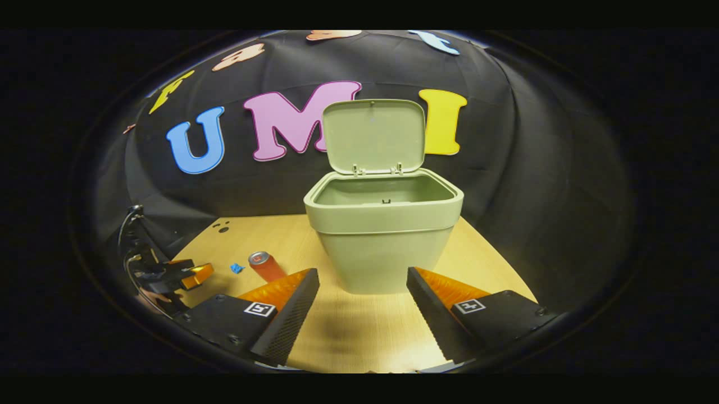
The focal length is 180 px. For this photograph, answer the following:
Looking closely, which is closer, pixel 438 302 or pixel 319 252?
pixel 438 302

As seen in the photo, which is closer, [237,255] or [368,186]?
[368,186]

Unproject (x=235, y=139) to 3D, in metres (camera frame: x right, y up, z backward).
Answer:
(-0.418, 0.258, -0.446)

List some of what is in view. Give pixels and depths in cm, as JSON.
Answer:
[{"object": "paper", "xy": [236, 267], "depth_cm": 41.9}, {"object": "pale green desktop bin", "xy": [385, 235], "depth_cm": 21.6}, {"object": "can", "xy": [266, 266], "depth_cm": 31.9}]

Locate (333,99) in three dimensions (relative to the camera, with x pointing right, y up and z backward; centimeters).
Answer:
(-7.5, 34.7, -41.2)

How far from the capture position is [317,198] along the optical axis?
0.251m

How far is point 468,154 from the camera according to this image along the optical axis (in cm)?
54.6

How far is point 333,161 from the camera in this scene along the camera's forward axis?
359mm

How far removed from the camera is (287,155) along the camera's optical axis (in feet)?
1.705

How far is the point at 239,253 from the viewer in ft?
1.634

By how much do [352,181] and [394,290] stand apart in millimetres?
276

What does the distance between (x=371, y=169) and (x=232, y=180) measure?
1.838ft

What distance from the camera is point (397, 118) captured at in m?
0.306

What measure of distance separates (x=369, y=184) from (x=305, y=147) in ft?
0.904

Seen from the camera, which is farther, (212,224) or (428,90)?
(212,224)

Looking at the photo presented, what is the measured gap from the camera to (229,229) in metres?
0.670

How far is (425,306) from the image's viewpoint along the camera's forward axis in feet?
0.320

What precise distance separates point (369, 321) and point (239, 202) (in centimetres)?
71.8
